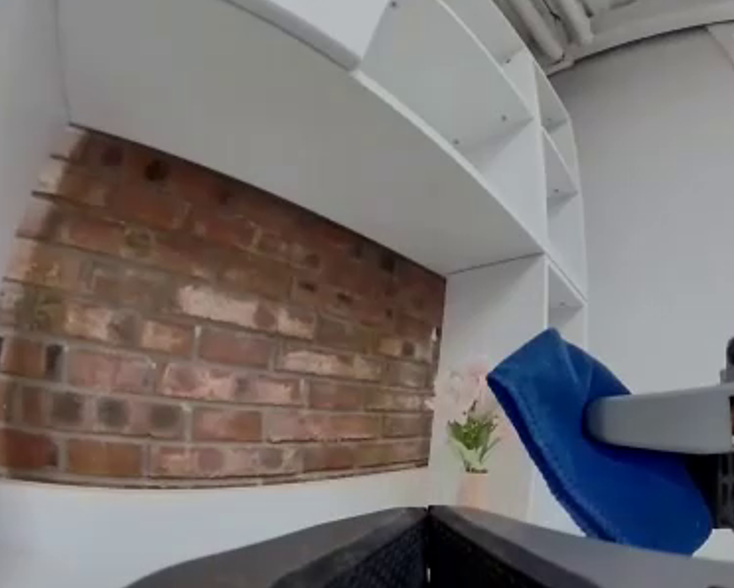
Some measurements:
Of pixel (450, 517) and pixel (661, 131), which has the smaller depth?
Pixel (450, 517) sits closer.

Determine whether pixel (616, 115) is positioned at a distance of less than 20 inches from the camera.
no

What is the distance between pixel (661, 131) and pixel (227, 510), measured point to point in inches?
Somewhere around 65.6 inches.

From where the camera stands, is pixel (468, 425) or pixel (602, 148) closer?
Pixel (468, 425).

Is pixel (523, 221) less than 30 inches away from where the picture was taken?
yes

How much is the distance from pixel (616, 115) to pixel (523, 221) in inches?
My estimate is 45.6 inches.

